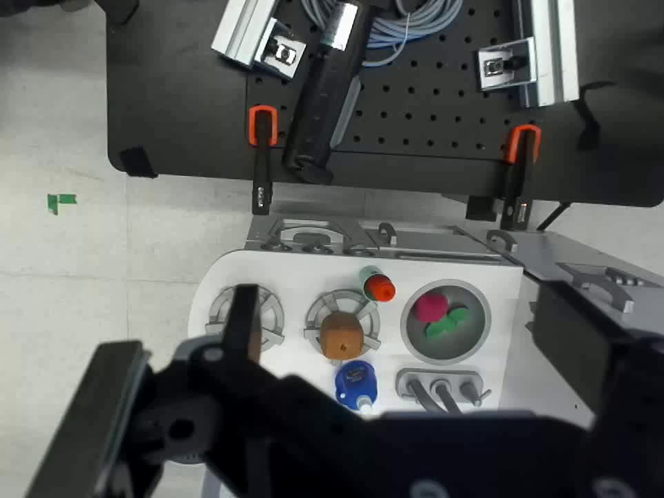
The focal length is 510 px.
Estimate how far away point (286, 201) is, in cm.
131.9
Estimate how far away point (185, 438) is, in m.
0.113
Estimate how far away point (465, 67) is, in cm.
51.9
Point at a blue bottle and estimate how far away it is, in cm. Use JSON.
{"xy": [355, 380], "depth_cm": 89.1}
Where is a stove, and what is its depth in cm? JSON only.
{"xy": [389, 356], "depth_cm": 92.7}
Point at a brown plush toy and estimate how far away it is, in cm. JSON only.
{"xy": [342, 336], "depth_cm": 84.8}
